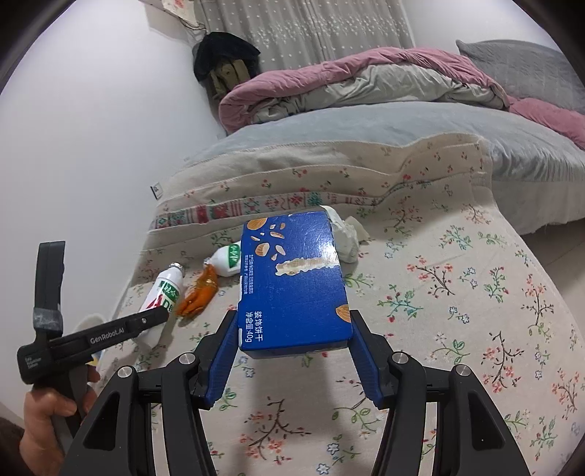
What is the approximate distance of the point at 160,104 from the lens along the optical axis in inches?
43.04

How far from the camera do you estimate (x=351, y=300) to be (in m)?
0.210

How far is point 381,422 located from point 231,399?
4.88 inches

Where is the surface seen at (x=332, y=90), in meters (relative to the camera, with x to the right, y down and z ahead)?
(0.167, -0.722, 0.775)

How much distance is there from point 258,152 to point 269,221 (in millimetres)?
167

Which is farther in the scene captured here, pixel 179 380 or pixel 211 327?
pixel 211 327

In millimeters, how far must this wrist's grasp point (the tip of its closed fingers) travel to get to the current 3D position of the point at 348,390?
80

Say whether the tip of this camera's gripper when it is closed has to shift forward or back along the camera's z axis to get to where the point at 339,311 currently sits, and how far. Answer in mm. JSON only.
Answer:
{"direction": "back", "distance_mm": 23}

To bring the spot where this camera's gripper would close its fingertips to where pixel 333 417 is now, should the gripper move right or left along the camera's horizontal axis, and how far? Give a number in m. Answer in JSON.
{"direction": "right", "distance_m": 0.028}

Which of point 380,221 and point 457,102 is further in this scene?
point 457,102

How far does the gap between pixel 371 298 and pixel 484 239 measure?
180 mm

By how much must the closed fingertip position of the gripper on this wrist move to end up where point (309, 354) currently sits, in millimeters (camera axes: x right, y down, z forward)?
(12, 46, 50)

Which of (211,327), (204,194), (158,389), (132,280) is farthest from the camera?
(132,280)

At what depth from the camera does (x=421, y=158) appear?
0.781 feet

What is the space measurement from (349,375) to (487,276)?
7.12 inches

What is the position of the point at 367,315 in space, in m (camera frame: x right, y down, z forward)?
(0.067, 0.053, 0.194)

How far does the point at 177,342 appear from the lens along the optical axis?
219 mm

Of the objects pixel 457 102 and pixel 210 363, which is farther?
pixel 457 102

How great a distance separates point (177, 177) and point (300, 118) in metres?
0.531

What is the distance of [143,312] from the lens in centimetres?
18.5

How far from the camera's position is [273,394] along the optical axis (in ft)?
0.523

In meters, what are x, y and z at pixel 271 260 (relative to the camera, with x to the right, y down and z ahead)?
(-0.013, 0.002, 0.129)

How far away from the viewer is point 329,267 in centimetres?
12.3

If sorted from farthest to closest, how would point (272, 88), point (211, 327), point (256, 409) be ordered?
point (272, 88)
point (211, 327)
point (256, 409)

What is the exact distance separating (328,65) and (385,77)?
0.271m

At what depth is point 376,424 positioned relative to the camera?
4.80 inches

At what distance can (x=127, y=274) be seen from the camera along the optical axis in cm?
78.1
